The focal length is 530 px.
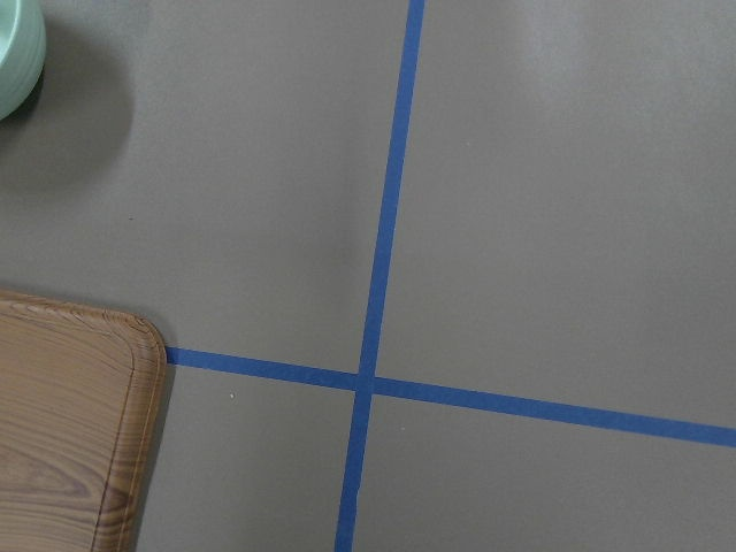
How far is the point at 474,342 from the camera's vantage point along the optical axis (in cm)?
31.3

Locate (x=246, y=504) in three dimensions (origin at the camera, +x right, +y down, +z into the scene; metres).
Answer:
(-0.071, 0.132, 0.313)

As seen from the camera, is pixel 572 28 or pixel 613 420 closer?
pixel 613 420

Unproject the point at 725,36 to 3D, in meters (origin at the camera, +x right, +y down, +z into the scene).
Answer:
(0.217, -0.148, 0.323)

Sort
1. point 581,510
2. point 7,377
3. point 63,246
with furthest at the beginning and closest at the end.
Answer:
1. point 63,246
2. point 7,377
3. point 581,510

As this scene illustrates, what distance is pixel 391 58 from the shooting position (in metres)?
0.341

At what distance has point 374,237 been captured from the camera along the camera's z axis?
1.072 ft

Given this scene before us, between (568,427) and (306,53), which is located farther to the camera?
(306,53)

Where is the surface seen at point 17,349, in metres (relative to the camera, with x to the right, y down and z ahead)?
(-0.214, 0.043, 0.325)

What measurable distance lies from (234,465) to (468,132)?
24.5 cm

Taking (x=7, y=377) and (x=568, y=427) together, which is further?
(x=7, y=377)

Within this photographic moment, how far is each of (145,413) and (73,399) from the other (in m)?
0.044

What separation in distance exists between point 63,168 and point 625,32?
36.9 centimetres

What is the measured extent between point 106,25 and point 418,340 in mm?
300

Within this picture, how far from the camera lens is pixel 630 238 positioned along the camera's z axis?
1.023 feet

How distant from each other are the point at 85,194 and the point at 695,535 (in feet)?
1.360

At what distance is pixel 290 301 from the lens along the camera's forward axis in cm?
32.6

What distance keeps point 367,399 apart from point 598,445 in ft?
0.433

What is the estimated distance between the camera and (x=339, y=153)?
13.23 inches

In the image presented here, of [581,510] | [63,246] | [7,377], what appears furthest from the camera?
[63,246]

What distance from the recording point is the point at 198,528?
0.313 m

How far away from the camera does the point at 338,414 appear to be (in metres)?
0.315

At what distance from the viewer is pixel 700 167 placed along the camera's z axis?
0.313 m
